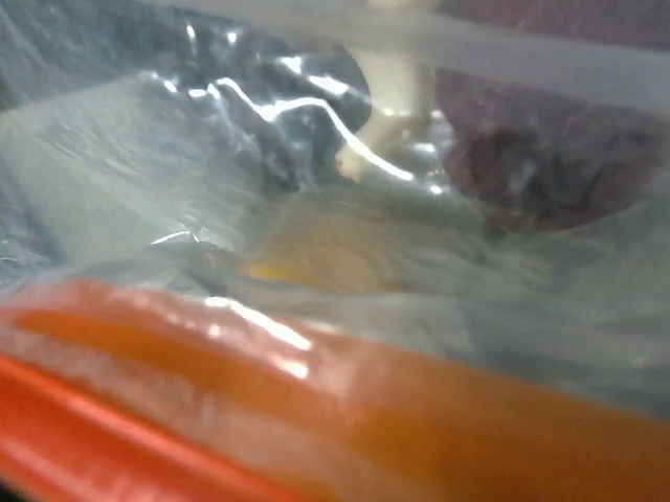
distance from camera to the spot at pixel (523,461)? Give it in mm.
Estimated at 53 mm.

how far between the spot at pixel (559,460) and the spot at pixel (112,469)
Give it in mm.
Looks like 61 mm.

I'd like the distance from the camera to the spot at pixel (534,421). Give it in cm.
Somewhere near 4.9 cm.

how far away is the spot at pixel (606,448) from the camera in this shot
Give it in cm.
Around 3.7 cm.

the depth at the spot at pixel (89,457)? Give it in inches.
I'd estimate 2.2 in.

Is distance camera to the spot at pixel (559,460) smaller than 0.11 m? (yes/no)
Yes

